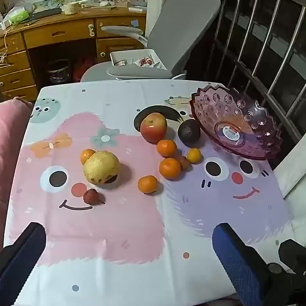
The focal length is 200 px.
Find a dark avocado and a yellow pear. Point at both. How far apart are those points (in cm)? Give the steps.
Dark avocado: at (188, 133), depth: about 44.0 cm
Yellow pear: at (101, 166), depth: about 37.0 cm
Offset in the image plane: about 20.4 cm
Depth offset = 44.0 - 37.0 = 7.0 cm
Total distance = sqrt(offset in the image plane^2 + depth offset^2) = sqrt(20.4^2 + 7.0^2) = 21.6 cm
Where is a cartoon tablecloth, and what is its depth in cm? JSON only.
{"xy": [128, 256], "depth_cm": 33.9}
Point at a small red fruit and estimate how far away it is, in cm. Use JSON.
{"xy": [91, 197], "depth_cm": 37.4}
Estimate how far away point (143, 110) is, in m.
0.51
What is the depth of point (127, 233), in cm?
36.2
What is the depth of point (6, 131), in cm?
67.9
